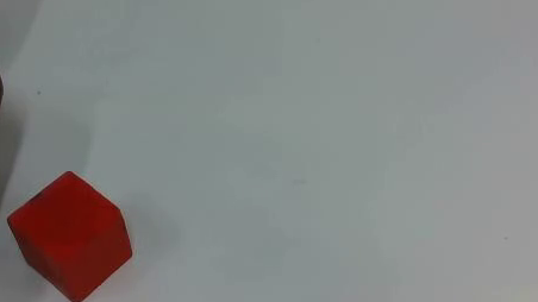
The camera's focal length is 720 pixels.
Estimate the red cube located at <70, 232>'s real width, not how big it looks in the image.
Roughly 6.3 cm.
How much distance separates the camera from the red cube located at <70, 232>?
41.3 cm, roughly.
